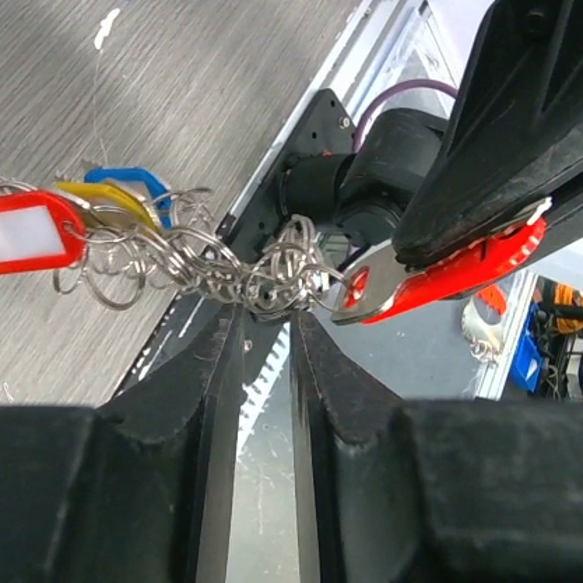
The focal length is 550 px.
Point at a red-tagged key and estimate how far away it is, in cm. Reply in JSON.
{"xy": [21, 232], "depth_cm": 15.6}
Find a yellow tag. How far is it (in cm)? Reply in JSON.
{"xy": [108, 197], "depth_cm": 15.5}
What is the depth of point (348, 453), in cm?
4.5
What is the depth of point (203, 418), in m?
0.073
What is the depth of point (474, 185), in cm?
11.2
